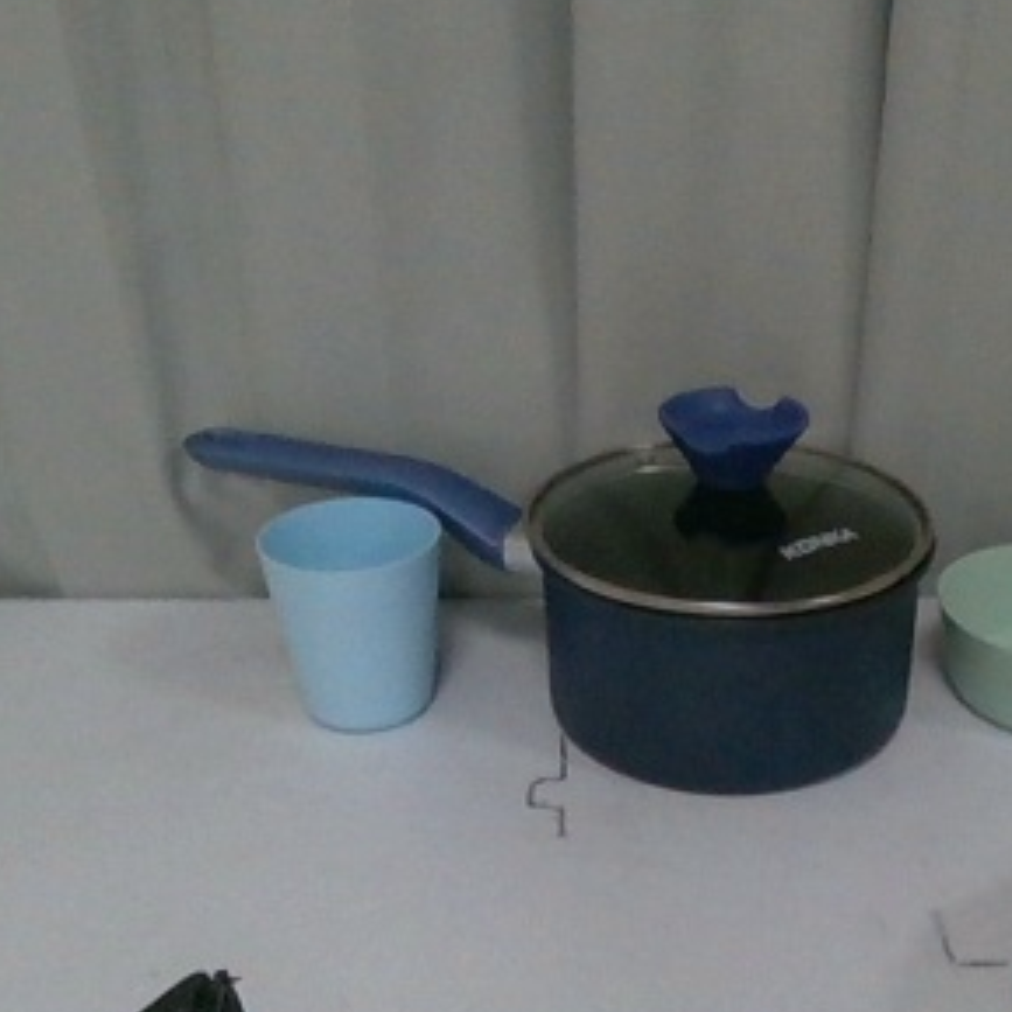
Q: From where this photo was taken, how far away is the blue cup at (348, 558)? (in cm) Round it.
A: 61 centimeters.
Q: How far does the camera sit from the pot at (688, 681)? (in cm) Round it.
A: 54 centimeters.
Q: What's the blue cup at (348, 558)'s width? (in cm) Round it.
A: 6 centimeters.
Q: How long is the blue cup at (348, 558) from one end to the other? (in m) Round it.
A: 0.10 meters.
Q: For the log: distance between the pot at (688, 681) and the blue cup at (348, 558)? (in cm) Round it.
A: 17 centimeters.
